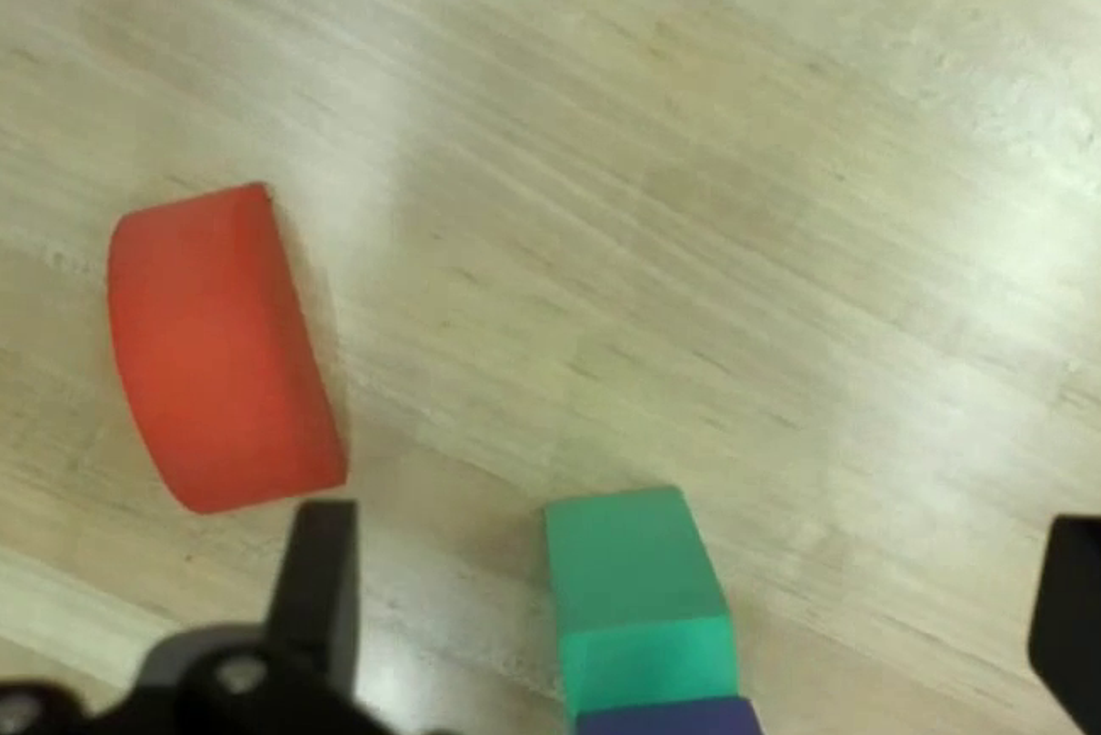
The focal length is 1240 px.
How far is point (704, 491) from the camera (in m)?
0.33
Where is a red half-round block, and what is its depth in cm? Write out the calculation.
Pixel: (219, 350)
Endpoints: (170, 202), (261, 504)
Span in the image = sqrt((261 - 170)**2 + (504 - 202)**2) = 315 px
True span ~ 7.7 cm
Distance from the camera = focal length * true span / span in the image = 1240 * 7.7 / 315 = 30.3 cm
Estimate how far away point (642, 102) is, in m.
0.30
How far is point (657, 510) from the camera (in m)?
0.32
